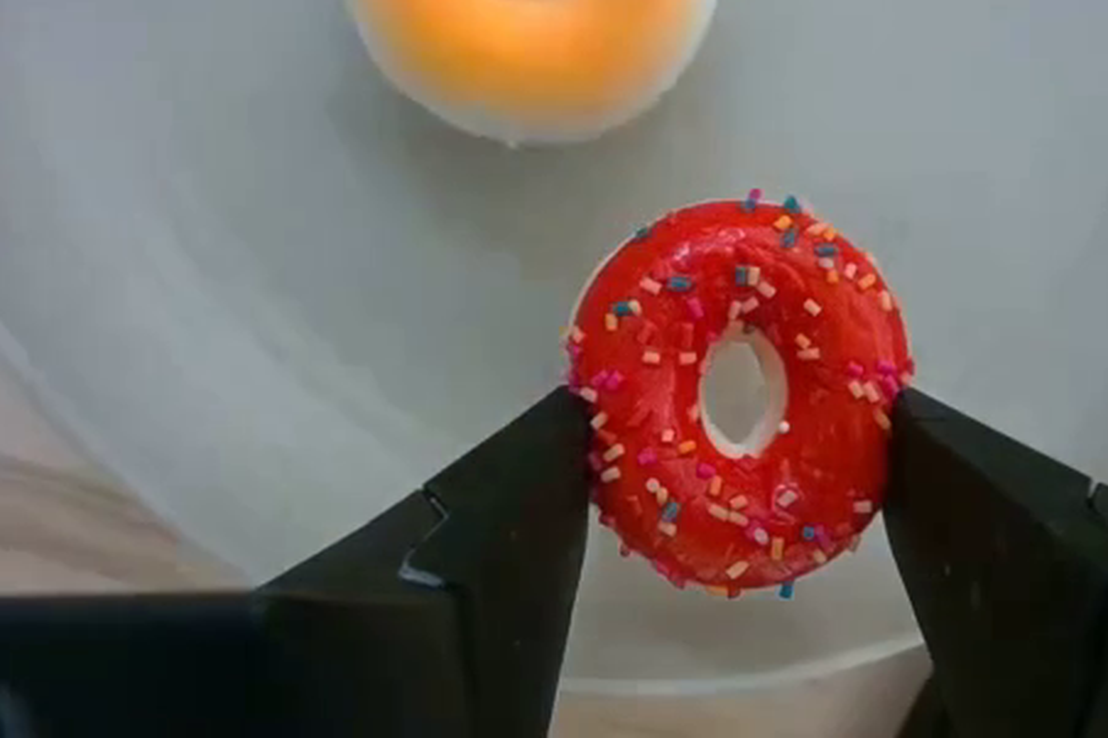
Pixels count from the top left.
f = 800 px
> What sign is the red donut's horizontal offset from centre if rightward counts as positive, positive or negative?
[a] positive
[b] negative
[a]
> Gust hitting the red donut on its outward-facing side: would it move left or right in the photo?
[a] left
[b] right
[a]
> In photo terms, if a rope tied to the white plate at pixel (x=1060, y=60) is pulled rightwards, does the white plate at pixel (x=1060, y=60) move away from the centre or toward the centre?
[a] toward the centre
[b] away from the centre
[b]
